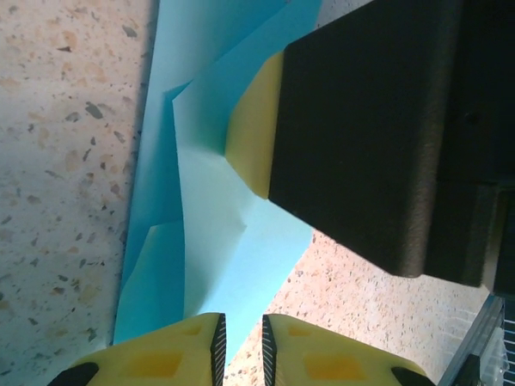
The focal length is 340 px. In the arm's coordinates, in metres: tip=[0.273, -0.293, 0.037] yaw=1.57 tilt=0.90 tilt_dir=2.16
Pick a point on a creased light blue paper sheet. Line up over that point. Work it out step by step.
Creased light blue paper sheet: at (238, 248)
Where the gripper would land: (185, 306)
Gap right in the image ≈ 0.024 m
Gap up in the image ≈ 0.016 m
Image right, in the arm's axes = (cos(yaw), sin(yaw)) = (cos(1.57), sin(1.57)) = (0.001, 1.000)
Image up, in the arm's axes = (-sin(yaw), cos(yaw)) = (-1.000, 0.001)
Move = gap right × image right + gap up × image up = 0.024 × (0.001, 1.000) + 0.016 × (-1.000, 0.001) = (-0.016, 0.024) m
Target = tip + move = (0.273, -0.293) + (-0.016, 0.024) = (0.257, -0.269) m
Length of the move = √((-0.016)² + 0.024²) = 0.029 m
Already lined up (within 0.02 m)? 0.029 ≥ 0.02, so no
